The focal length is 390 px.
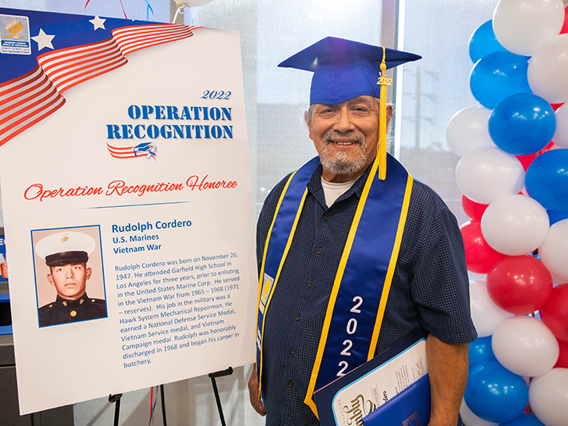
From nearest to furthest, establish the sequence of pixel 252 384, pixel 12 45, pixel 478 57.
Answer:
pixel 12 45, pixel 252 384, pixel 478 57

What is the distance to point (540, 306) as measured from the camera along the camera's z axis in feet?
5.74

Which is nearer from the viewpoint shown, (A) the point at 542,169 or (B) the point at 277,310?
(B) the point at 277,310

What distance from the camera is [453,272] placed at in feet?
3.63

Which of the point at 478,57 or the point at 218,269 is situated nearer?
the point at 218,269

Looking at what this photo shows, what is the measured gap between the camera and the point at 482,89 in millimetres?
1857

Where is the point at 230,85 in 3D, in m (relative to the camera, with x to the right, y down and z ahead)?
(-0.19, -0.45, 1.37)

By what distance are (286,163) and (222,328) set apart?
3.93 ft

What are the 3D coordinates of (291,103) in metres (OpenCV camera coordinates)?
(0.04, -0.64, 2.28)

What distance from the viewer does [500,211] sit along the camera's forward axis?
1.73m

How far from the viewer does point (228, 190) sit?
1.37 metres

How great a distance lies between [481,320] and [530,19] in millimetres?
1344

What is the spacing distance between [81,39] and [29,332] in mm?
866

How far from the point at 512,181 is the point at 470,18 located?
4.19ft

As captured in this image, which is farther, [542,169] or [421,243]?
[542,169]

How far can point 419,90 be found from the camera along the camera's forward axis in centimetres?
249

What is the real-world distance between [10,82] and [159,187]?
490mm

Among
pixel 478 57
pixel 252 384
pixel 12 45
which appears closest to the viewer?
pixel 12 45

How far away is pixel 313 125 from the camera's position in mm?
1340

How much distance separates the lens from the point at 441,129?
2.53 metres

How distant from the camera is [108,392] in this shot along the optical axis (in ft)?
3.91

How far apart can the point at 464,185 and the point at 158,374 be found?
1.56m

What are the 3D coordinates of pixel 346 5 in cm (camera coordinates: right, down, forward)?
(37, -123, 233)
